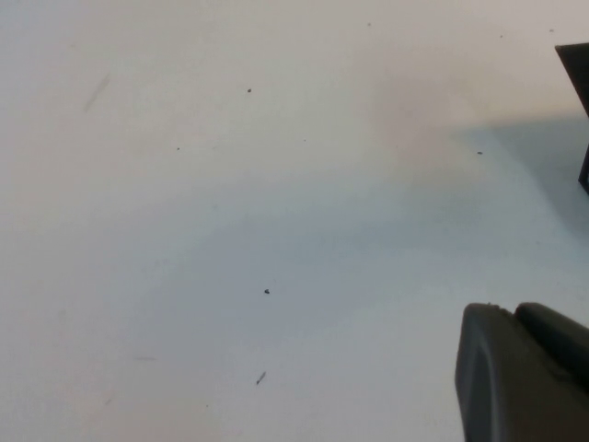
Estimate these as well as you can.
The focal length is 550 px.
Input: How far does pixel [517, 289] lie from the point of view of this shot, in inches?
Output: Around 10.8 inches.
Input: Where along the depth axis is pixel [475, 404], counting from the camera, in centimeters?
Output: I'd say 7.0 centimeters.
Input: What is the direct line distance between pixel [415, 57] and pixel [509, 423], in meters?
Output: Best guess: 0.428 meters.
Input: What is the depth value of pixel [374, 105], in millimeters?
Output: Approximately 412 millimeters.
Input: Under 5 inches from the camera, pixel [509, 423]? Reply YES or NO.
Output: YES
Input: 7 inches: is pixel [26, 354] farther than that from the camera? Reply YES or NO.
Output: YES
